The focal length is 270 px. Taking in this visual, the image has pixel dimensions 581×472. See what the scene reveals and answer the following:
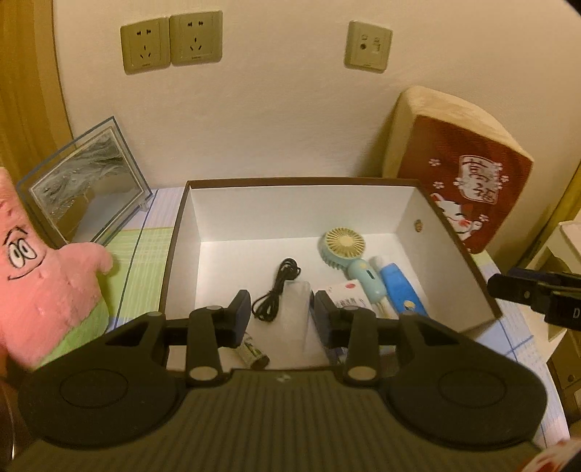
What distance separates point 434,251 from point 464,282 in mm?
77

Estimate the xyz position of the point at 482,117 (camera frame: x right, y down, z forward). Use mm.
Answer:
(344, -196, 348)

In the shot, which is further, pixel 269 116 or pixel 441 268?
pixel 269 116

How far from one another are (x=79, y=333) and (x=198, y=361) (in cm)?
26.2

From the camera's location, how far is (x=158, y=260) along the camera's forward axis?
0.386 meters

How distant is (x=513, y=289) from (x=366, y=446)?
179mm

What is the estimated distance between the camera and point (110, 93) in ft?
1.175

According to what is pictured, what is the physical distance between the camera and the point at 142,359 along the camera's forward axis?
0.199 feet

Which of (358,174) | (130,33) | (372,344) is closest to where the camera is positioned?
(372,344)

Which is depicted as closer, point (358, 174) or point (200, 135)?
point (200, 135)

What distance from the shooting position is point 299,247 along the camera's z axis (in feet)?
1.385

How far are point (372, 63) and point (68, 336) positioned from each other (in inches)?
23.72

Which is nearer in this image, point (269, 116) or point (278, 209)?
point (278, 209)

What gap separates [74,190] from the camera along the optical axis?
12.80 inches

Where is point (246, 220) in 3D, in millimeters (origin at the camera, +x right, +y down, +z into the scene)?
(-55, -14, 396)

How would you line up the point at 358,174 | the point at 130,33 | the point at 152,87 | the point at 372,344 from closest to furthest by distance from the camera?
the point at 372,344
the point at 130,33
the point at 152,87
the point at 358,174

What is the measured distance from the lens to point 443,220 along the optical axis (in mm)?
328

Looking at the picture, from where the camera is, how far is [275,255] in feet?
1.341

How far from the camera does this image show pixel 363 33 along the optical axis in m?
0.363

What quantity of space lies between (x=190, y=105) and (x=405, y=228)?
0.422 m

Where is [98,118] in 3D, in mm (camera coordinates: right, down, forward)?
(-340, -206, 382)

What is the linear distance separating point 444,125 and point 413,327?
34.4 centimetres

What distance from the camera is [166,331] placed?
8.8 cm
